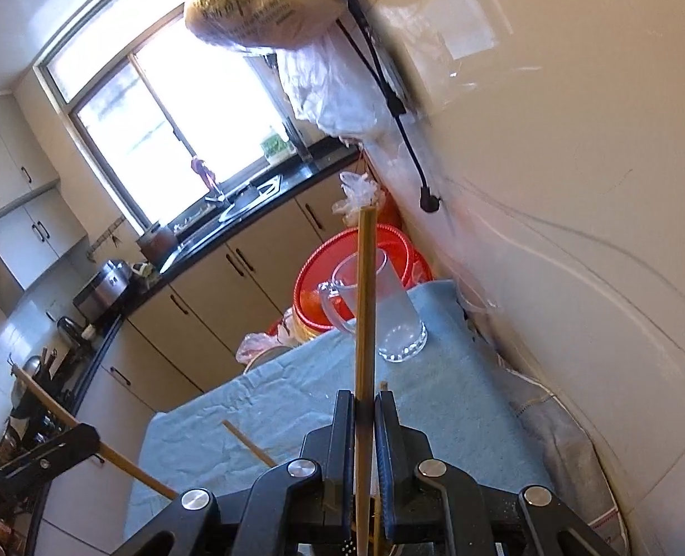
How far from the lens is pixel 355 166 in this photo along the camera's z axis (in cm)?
138.3

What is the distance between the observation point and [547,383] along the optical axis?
490 mm

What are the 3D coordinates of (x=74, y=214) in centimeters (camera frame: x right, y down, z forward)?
(-176.8, -46.7, 172.8)

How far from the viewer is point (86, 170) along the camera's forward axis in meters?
1.633

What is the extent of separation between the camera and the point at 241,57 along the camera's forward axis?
62.53 inches

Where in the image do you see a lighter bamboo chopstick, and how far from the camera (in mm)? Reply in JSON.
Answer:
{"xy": [365, 305], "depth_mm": 106}

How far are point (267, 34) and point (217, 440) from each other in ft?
2.142

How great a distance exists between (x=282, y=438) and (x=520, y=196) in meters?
0.454

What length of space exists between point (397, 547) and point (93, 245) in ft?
7.917

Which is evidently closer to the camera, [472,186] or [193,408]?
[472,186]

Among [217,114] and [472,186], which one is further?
[217,114]

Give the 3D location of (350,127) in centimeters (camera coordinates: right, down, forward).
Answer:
(1.1, -26.9, 57.1)

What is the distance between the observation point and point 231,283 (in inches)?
61.51

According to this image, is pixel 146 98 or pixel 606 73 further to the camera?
pixel 146 98

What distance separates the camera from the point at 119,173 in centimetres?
180.0

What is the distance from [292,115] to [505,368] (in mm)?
1633

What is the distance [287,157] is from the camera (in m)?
1.867

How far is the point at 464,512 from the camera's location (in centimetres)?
5.8
